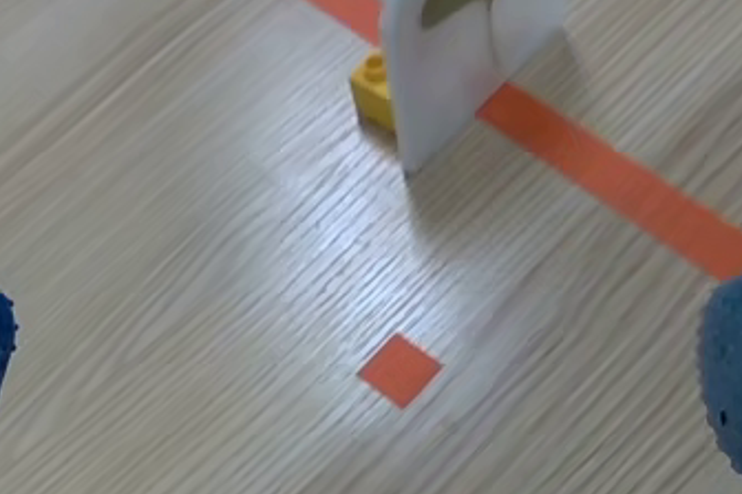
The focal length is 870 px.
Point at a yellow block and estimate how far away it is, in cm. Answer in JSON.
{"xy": [365, 98], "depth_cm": 32.1}
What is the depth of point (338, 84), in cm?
34.2
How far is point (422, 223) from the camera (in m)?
0.306
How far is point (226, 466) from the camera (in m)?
0.280
